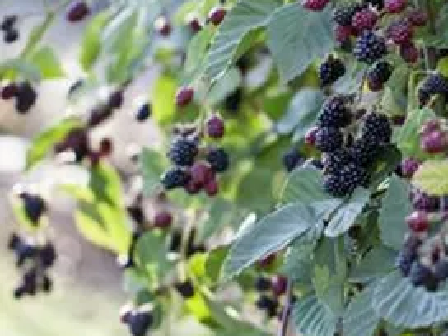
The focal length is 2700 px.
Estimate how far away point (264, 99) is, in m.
2.323
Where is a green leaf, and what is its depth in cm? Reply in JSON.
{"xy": [269, 236], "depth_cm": 166.0}
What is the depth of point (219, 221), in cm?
218.6
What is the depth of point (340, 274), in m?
1.687
